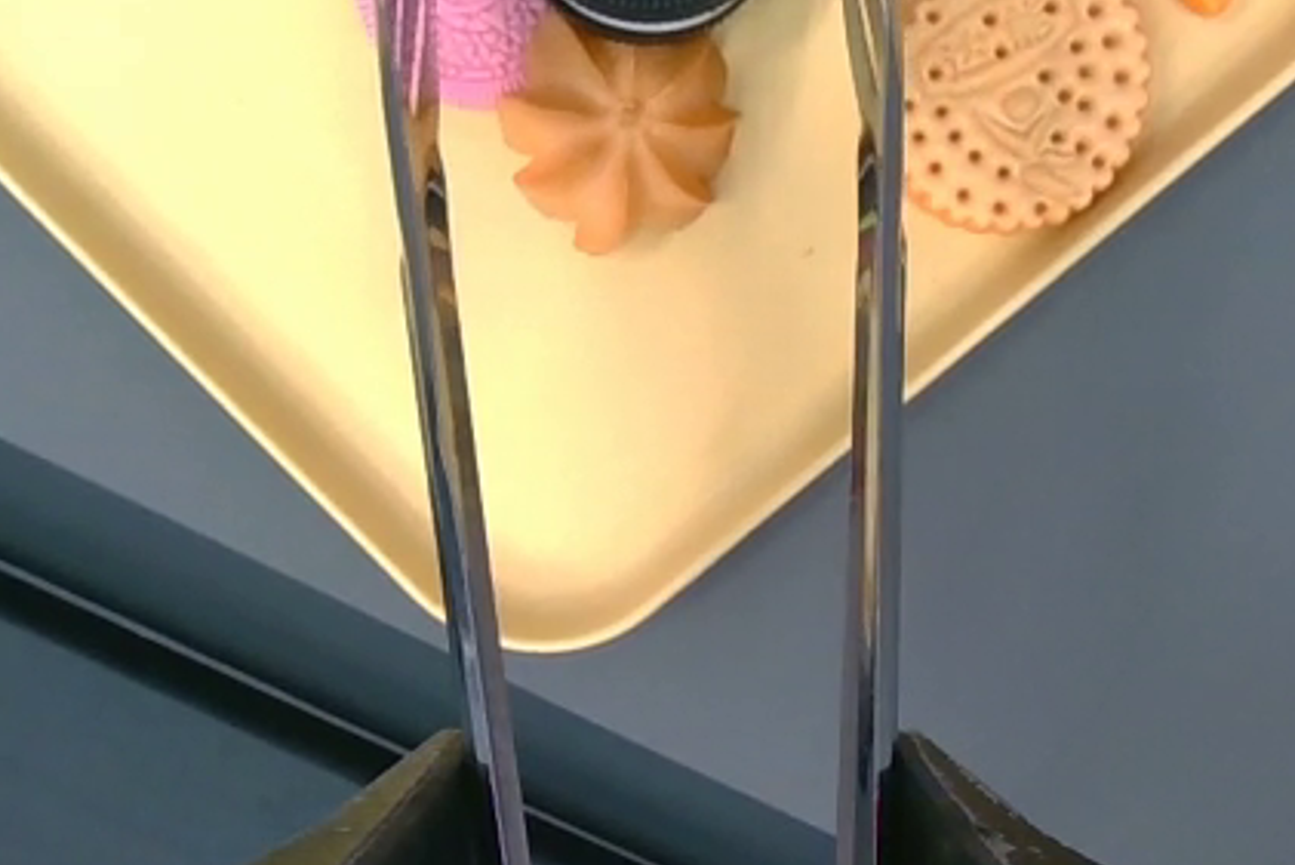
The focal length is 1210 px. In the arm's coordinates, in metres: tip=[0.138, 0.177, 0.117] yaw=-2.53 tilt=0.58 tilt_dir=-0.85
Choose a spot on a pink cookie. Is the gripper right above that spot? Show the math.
Pink cookie: at (487, 1)
Spot straight below the gripper: (720, 552)
Error right in the image: about -0.043 m
Error up in the image: about 0.101 m
Image right, in the arm's axes = (cos(yaw), sin(yaw)) = (cos(-2.53), sin(-2.53)) = (-0.819, -0.574)
Image up, in the arm's axes = (-sin(yaw), cos(yaw)) = (0.574, -0.819)
Move = error right * image right + error up * image up = -0.043 * (-0.819, -0.574) + 0.101 * (0.574, -0.819) = (0.093, -0.058) m
Goal = tip + move = (0.138, 0.177) + (0.093, -0.058) = (0.231, 0.119) m
Distance to move = sqrt(0.093^2 + (-0.058)^2) = 0.110 m
Lined up (within 0.02 m)? 0.110 >= 0.02, so no
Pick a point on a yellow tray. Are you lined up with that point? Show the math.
Yellow tray: at (118, 10)
Spot straight below the gripper: (720, 552)
Error right in the image: about -0.115 m
Error up in the image: about 0.101 m
Image right, in the arm's axes = (cos(yaw), sin(yaw)) = (cos(-2.53), sin(-2.53)) = (-0.819, -0.574)
Image up, in the arm's axes = (-sin(yaw), cos(yaw)) = (0.574, -0.819)
Move = error right * image right + error up * image up = -0.115 * (-0.819, -0.574) + 0.101 * (0.574, -0.819) = (0.152, -0.017) m
Goal = tip + move = (0.138, 0.177) + (0.152, -0.017) = (0.290, 0.160) m
Distance to move = sqrt(0.152^2 + (-0.017)^2) = 0.153 m
Lined up (within 0.02 m)? 0.153 >= 0.02, so no
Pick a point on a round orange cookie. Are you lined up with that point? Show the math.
Round orange cookie: at (1022, 38)
Spot straight below the gripper: (720, 552)
Error right in the image: about 0.051 m
Error up in the image: about 0.094 m
Image right, in the arm's axes = (cos(yaw), sin(yaw)) = (cos(-2.53), sin(-2.53)) = (-0.819, -0.574)
Image up, in the arm's axes = (-sin(yaw), cos(yaw)) = (0.574, -0.819)
Move = error right * image right + error up * image up = 0.051 * (-0.819, -0.574) + 0.094 * (0.574, -0.819) = (0.012, -0.106) m
Goal = tip + move = (0.138, 0.177) + (0.012, -0.106) = (0.150, 0.071) m
Distance to move = sqrt(0.012^2 + (-0.106)^2) = 0.107 m
Lined up (within 0.02 m)? 0.107 >= 0.02, so no
